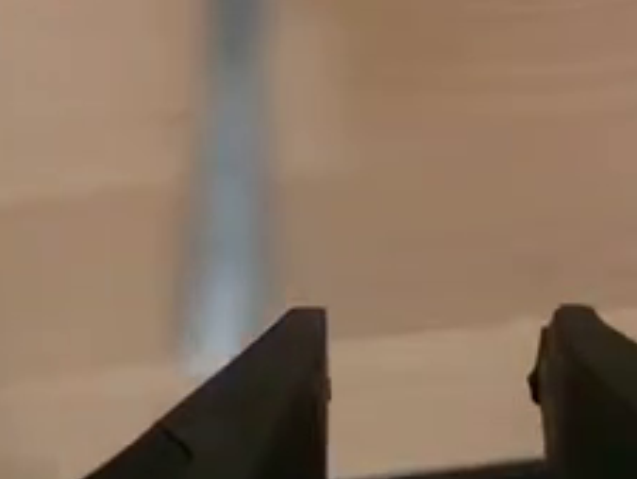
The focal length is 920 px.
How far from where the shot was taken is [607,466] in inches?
3.26

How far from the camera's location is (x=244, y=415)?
0.076 m

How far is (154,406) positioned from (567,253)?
0.371 feet

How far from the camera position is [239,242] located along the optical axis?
0.733ft

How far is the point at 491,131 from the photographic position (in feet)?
0.699

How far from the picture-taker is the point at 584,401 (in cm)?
8.7

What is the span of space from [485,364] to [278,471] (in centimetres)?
17.2

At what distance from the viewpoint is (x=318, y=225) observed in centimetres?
22.2

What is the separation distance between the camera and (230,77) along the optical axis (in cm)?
20.7

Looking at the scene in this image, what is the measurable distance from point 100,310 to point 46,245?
21 mm

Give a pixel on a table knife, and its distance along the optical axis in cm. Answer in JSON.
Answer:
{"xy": [233, 100], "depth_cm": 20.9}

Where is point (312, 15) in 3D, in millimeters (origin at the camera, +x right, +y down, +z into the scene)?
(-1, -50, 201)

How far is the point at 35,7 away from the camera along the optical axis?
7.85 inches

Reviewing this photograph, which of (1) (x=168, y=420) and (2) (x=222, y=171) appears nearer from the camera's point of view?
(1) (x=168, y=420)

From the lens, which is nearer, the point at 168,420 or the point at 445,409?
the point at 168,420

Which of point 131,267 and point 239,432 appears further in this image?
point 131,267

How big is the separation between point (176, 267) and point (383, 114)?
6.3cm

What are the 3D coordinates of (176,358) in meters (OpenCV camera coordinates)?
(-0.036, 0.030, 0.237)
